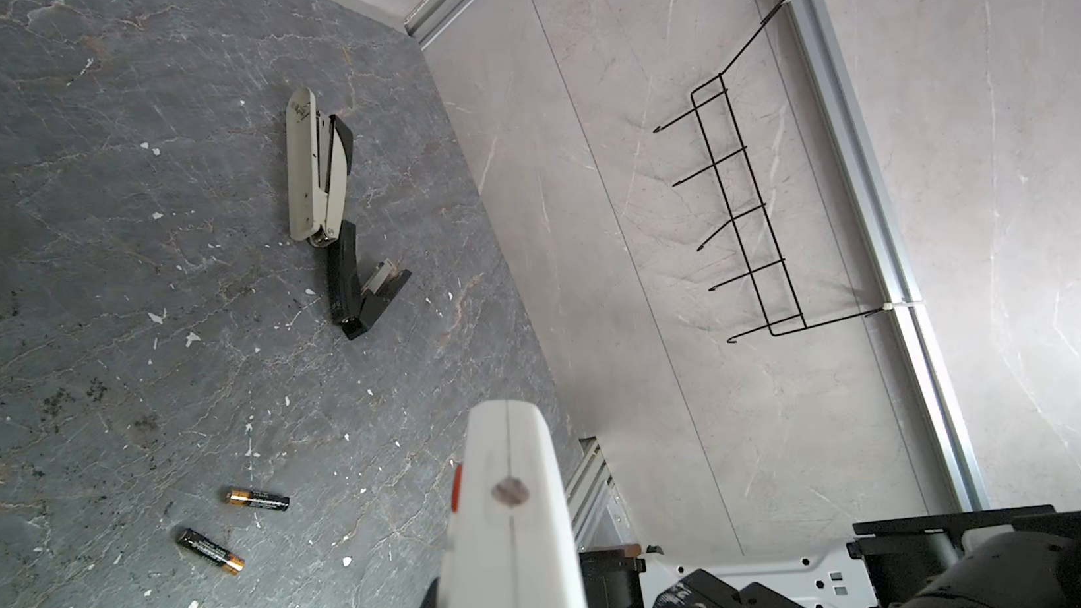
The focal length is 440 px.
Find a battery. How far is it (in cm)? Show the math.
Position in the image: (189, 537)
Opposite edges: (180, 533), (241, 569)
Size in pixels = sqrt((241 - 180)^2 + (569 - 533)^2) = 71 px
Real size ≈ 4.4 cm
Depth = focal length * real size / size in pixels = 440 * 4.4 / 71 = 27.3 cm
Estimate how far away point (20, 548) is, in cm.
23.1
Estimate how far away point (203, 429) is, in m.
0.31
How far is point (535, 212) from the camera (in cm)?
76.1
